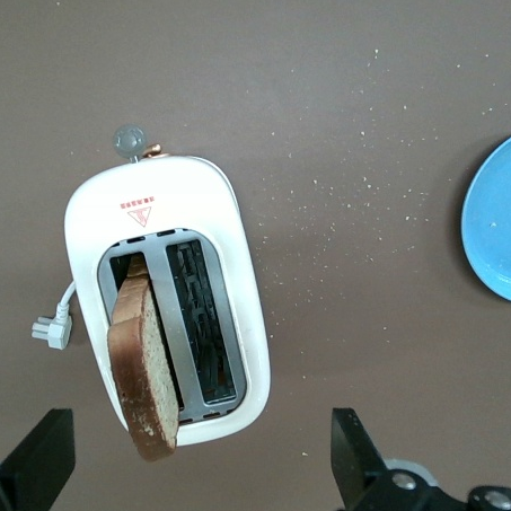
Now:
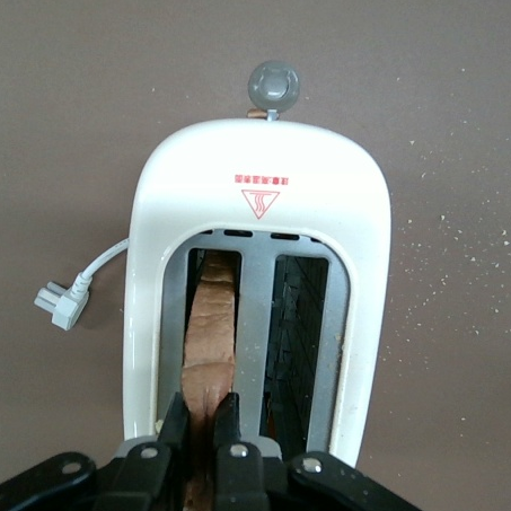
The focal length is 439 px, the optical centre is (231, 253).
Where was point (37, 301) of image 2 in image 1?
[34, 334]
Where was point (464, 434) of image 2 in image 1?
[390, 340]
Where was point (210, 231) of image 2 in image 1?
[117, 244]
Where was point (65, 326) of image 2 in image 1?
[60, 346]
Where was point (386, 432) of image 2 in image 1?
[330, 356]
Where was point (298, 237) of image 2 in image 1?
[174, 231]
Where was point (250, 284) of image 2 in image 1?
[155, 270]
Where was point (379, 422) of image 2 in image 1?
[322, 350]
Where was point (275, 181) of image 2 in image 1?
[146, 200]
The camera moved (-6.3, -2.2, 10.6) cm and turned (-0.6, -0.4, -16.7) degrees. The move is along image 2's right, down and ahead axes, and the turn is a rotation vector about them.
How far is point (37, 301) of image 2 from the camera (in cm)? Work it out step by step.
Same point in image 1: (34, 334)
Lens distortion: small
With the camera's turn undone = (34, 334) rotated by (0.6, 0.4, 16.7) degrees = (24, 270)
Parallax in y = 270 − 301 = -31 px
Pixels from centre = 270 − 253 = 17 px
Depth = (focal length × move down − pixels from centre × move ahead) / parallax = (439 × (-2.2) − 17 × 10.6) / (-31) = (-965.8 − 180.2) / (-31) = -1146 / (-31) = 37.0 cm
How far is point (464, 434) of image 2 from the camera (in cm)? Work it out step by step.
Same point in image 1: (390, 340)
Lens distortion: small
With the camera's turn undone = (390, 340) rotated by (0.6, 0.4, 16.7) degrees = (362, 378)
Parallax in x = 362 − 464 = -102 px
Pixels from centre = 362 − 231 = 131 px
Depth = (focal length × move right − pixels from centre × move ahead) / parallax = (439 × (-6.3) − 131 × 10.6) / (-102) = (-2765.7 − 1388.6) / (-102) = -4154.3 / (-102) = 40.7 cm
